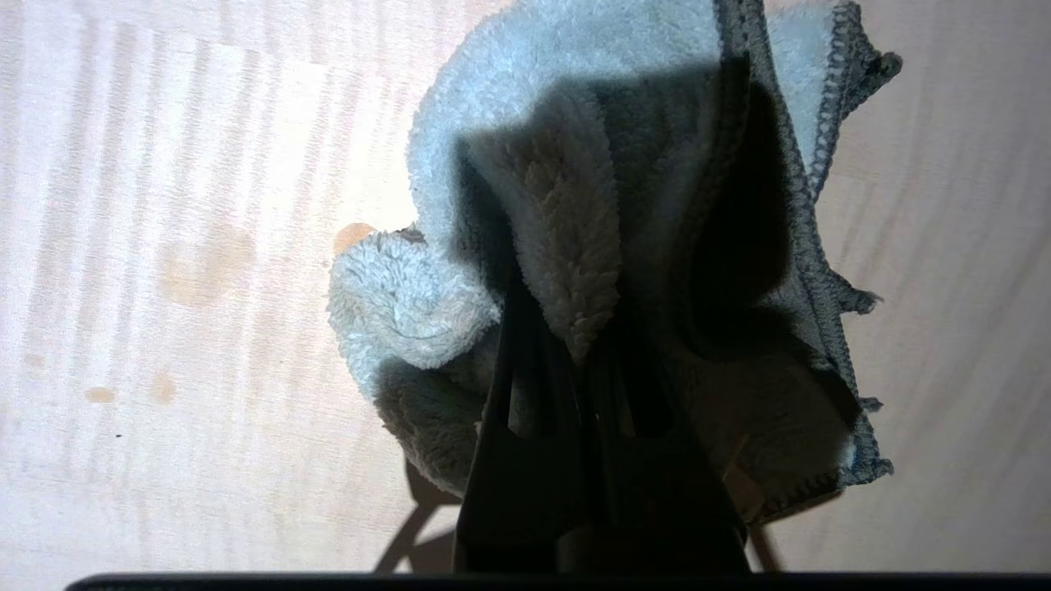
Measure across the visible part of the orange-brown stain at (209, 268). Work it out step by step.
Real size ≈ 1.6 cm
Edge pixels: (196, 243), (223, 293)
Size in pixels = √((223 − 196)² + (293 − 243)²) = 57 px
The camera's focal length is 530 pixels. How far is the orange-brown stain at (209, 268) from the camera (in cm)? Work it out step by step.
Depth = focal length × real size ÷ size in pixels = 530 × 1.6 ÷ 57 = 14.9 cm
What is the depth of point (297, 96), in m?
0.146
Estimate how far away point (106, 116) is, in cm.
14.8
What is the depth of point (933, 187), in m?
0.151
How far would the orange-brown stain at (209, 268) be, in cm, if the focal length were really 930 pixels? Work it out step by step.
Depth = focal length × real size ÷ size in pixels = 930 × 1.6 ÷ 57 = 26.1 cm
